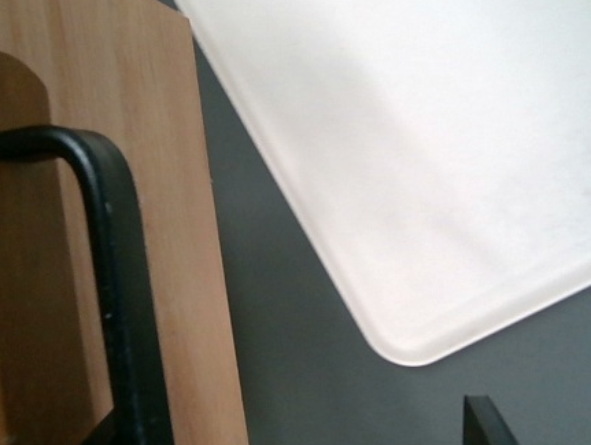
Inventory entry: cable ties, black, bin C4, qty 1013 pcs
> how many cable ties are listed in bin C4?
1013 pcs
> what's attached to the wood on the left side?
a black handle
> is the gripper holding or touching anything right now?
It doesn't appear to be holding anything.
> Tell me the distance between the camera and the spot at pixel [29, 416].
5 inches
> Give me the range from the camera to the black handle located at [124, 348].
5 inches
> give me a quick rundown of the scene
A light wooden panel with a black bar-shaped handle is on the left. A white, tray-like piece with a rounded corner and raised rim fills the upper right, over a dark grey surface. A dark gripper tip pokes in at the bottom right.
